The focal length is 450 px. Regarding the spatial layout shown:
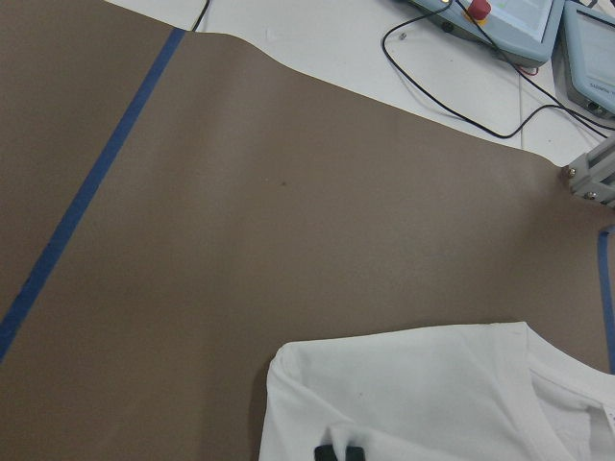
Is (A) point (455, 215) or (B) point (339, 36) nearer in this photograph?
(A) point (455, 215)

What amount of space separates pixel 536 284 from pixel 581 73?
1.487 ft

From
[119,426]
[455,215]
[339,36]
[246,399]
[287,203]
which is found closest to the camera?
[119,426]

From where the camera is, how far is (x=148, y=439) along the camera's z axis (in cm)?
23.6

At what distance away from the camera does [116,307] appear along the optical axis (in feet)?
0.858

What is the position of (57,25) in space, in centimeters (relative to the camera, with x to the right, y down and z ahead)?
(-19.3, -16.0, 34.2)

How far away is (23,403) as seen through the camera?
0.228 meters

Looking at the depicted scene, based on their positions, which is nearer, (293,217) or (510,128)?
(293,217)

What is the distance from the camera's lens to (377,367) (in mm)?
286

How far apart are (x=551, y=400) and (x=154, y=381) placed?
26.2cm

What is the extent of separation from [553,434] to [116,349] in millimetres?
284

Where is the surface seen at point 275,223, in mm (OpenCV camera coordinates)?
(-23, -7, 314)

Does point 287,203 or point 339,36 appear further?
point 339,36

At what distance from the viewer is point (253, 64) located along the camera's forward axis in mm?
376

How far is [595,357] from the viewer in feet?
1.096

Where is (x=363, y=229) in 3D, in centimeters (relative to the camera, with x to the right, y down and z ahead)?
(4.1, -0.3, 33.2)

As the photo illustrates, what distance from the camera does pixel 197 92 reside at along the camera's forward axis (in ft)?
1.141

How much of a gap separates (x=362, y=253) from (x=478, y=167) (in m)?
0.148

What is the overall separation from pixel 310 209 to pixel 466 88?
0.391 m

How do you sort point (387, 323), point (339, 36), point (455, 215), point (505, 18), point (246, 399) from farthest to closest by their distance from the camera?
point (505, 18)
point (339, 36)
point (455, 215)
point (387, 323)
point (246, 399)

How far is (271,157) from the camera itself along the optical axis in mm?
339

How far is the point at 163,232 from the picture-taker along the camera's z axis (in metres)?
0.290

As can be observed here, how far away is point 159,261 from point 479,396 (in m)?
0.225
